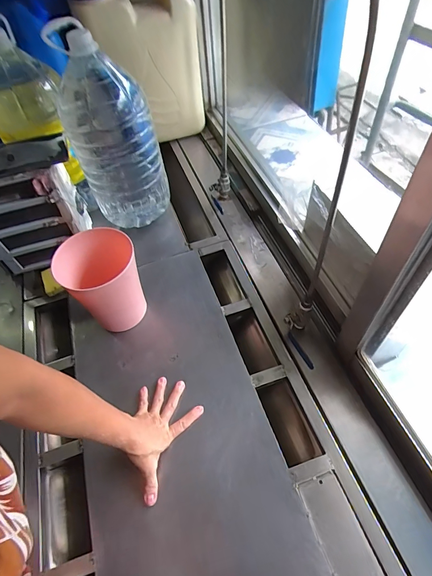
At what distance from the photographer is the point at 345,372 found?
67.1 cm

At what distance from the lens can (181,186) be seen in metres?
0.999

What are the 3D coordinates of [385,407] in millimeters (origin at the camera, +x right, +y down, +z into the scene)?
(296, 208, 590)

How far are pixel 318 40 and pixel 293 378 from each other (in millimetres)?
1208

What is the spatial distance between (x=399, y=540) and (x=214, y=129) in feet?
4.155

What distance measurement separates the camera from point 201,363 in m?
0.695

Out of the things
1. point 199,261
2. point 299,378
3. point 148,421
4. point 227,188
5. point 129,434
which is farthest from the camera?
point 227,188

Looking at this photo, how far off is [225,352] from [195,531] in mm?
307

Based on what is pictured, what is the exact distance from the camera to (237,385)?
0.659 m

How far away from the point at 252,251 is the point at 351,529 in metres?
0.601

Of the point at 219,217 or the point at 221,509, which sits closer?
the point at 221,509

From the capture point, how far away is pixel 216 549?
1.724ft

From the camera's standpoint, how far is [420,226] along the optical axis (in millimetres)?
378

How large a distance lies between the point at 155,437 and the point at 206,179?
3.641 feet

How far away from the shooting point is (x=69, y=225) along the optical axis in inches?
31.66

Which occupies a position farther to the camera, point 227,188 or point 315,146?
point 315,146

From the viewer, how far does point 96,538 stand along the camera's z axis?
0.536 m

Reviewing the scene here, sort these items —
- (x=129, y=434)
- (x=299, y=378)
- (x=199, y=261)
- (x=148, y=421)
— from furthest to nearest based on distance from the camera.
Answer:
(x=199, y=261), (x=299, y=378), (x=148, y=421), (x=129, y=434)

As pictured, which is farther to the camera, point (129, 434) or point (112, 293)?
point (112, 293)

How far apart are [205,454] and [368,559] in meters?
0.279

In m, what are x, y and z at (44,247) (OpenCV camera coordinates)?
(-0.421, -0.098, 0.832)

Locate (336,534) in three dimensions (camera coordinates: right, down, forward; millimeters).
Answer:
(182, 373, 512)

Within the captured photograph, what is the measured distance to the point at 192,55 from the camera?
109.5cm
